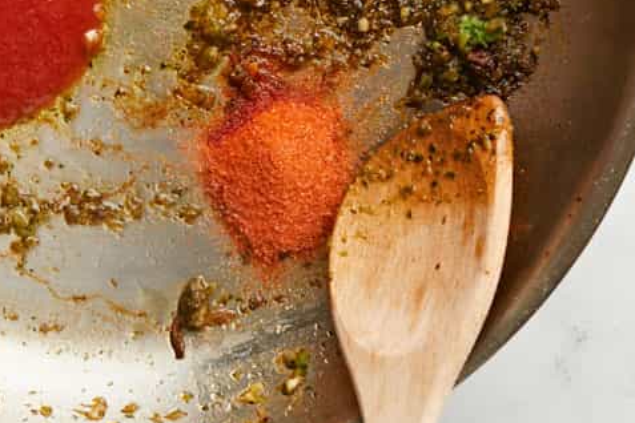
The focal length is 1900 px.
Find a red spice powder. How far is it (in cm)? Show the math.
Position in the image: (278, 172)
Opposite edges: (265, 264), (290, 92)
Apparent size = √((290 − 265)² + (264 − 92)²) = 174 px
Physical size ≈ 5.0 cm
Depth = focal length × physical size / apparent size = 1900 × 5.0 / 174 = 54.6 cm
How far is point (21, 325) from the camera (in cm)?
56.2
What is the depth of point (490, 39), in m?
0.55
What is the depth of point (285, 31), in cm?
55.1
